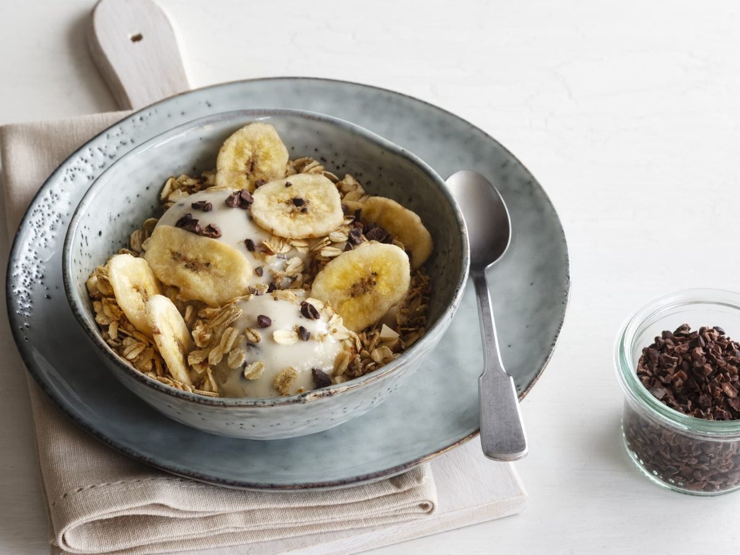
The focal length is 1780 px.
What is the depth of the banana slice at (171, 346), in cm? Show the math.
Opposite edges: (151, 296), (191, 385)
Actual size across the line of sight ≈ 4.0 cm
Apparent size = sqrt((191 - 151)^2 + (385 - 296)^2) = 98 px
Depth = focal length * actual size / apparent size = 1780 * 4.0 / 98 = 72.7 cm
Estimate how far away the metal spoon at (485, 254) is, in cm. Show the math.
Opposite edges: (474, 171), (513, 460)
Actual size across the line of sight ≈ 12.7 cm
Apparent size = sqrt((513 - 474)^2 + (460 - 171)^2) = 292 px
Depth = focal length * actual size / apparent size = 1780 * 12.7 / 292 = 77.4 cm
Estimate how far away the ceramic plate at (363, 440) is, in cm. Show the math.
Opposite edges: (7, 282), (569, 282)
Actual size across the line of sight ≈ 24.2 cm
Apparent size = 569 - 7 = 562 px
Depth = focal length * actual size / apparent size = 1780 * 24.2 / 562 = 76.6 cm
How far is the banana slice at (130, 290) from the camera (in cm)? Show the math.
Opposite edges: (116, 254), (149, 336)
Actual size across the line of sight ≈ 3.7 cm
Apparent size = sqrt((149 - 116)^2 + (336 - 254)^2) = 88 px
Depth = focal length * actual size / apparent size = 1780 * 3.7 / 88 = 74.8 cm
